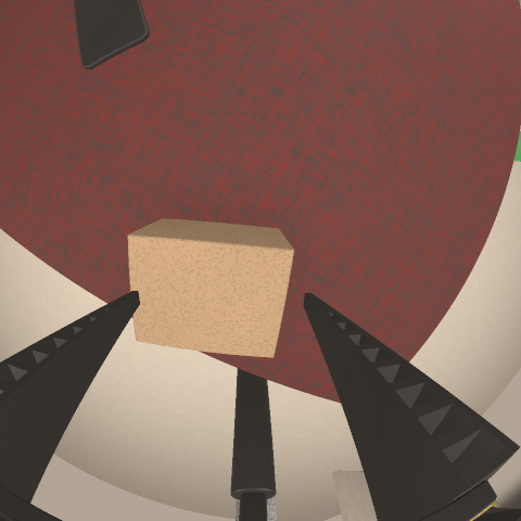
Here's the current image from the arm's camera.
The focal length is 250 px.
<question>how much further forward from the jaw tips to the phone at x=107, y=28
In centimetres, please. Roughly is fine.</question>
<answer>6 cm ahead.</answer>
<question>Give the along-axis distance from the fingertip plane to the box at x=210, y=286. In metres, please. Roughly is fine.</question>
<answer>0.01 m forward.</answer>
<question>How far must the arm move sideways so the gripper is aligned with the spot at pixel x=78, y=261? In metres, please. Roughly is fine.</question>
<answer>Should be 0.15 m to the left.</answer>
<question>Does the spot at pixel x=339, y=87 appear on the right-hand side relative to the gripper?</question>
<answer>Yes.</answer>
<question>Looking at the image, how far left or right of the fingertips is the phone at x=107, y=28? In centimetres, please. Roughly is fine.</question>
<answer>Should be 11 cm to the left.</answer>
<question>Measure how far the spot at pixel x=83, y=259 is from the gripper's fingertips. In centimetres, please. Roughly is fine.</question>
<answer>approx 16 cm</answer>
